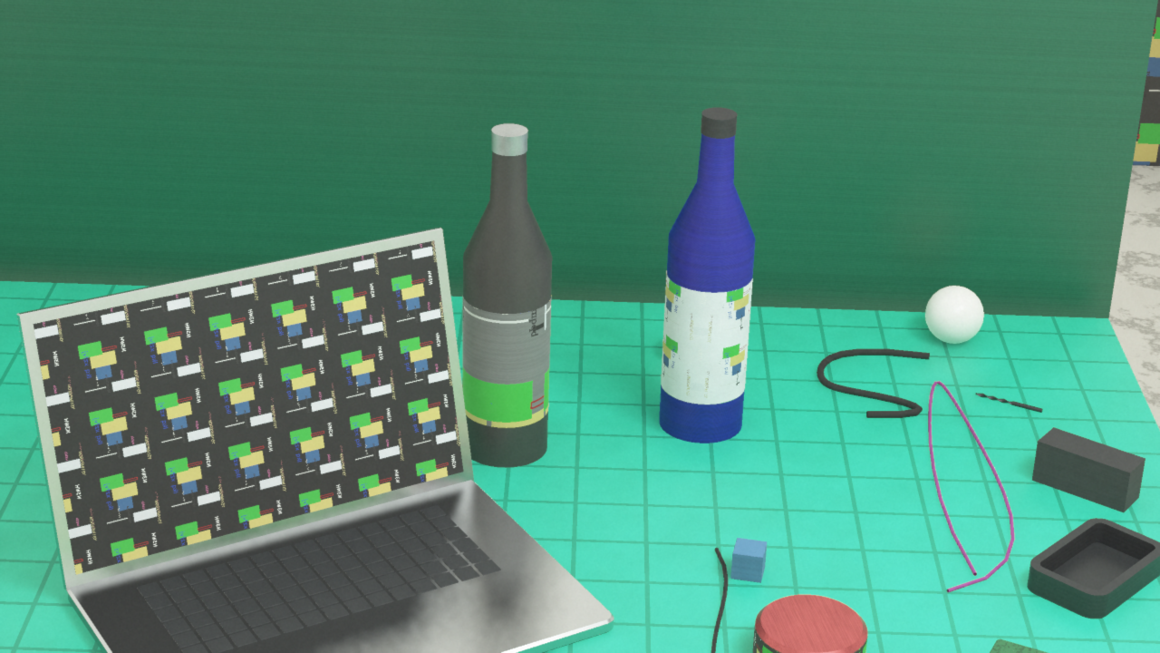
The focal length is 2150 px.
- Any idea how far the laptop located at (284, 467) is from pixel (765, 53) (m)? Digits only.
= 0.68
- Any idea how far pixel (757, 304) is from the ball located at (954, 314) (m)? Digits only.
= 0.23
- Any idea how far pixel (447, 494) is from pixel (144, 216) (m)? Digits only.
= 0.57
